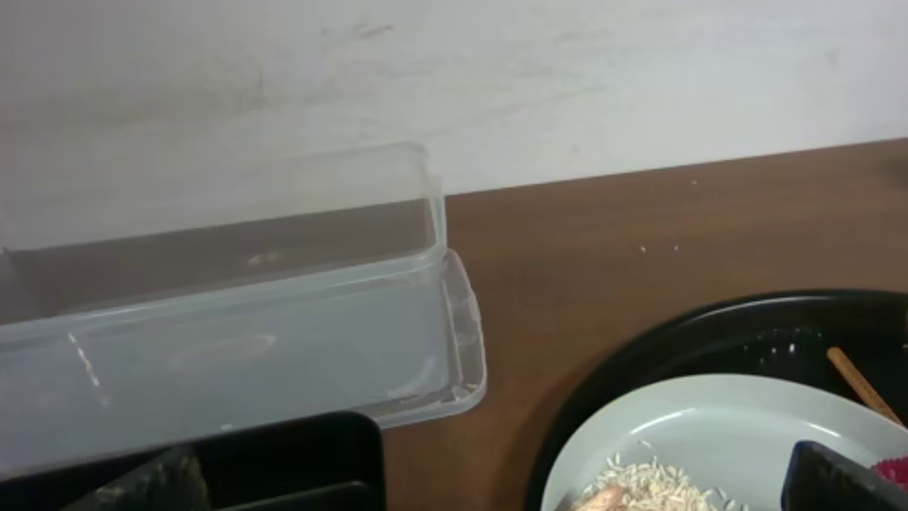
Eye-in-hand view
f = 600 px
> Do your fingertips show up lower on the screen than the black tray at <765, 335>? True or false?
True.
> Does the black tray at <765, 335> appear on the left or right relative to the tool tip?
Right.
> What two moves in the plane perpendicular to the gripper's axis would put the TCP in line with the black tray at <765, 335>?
Right: 169 millimeters, down: 133 millimeters.
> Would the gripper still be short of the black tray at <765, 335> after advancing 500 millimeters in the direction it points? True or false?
False.
